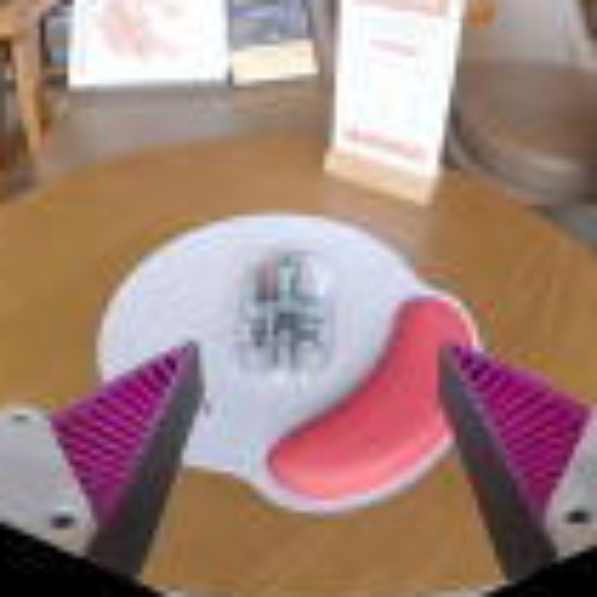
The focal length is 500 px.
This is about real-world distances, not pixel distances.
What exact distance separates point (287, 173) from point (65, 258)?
0.220m

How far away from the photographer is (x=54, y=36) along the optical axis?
1.623 meters

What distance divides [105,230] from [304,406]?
0.231 metres

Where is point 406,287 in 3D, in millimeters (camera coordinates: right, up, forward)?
(78, 7, 360)

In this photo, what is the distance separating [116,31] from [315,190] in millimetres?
607

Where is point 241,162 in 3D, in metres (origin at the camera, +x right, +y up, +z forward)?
(-0.057, 0.133, 0.477)

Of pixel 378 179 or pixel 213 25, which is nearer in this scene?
pixel 378 179

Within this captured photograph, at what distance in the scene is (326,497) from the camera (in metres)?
0.253

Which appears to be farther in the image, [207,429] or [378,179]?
[378,179]

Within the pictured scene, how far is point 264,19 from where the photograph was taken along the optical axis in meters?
0.796

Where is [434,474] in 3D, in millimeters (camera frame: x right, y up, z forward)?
(75, -106, 268)

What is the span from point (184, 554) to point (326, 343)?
0.159m

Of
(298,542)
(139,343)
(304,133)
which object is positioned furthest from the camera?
(304,133)

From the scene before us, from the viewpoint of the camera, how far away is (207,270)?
374 mm

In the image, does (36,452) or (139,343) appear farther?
(139,343)

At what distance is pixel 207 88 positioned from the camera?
805 mm

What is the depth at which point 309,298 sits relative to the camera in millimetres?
338

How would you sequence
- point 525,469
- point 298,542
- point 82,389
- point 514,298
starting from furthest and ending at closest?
1. point 514,298
2. point 82,389
3. point 298,542
4. point 525,469

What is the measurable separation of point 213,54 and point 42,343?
2.238 ft

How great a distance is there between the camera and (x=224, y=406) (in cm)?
29.7

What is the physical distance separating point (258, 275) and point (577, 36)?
3.570 ft

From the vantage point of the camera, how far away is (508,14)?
2.966 ft

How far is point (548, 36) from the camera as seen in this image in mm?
937
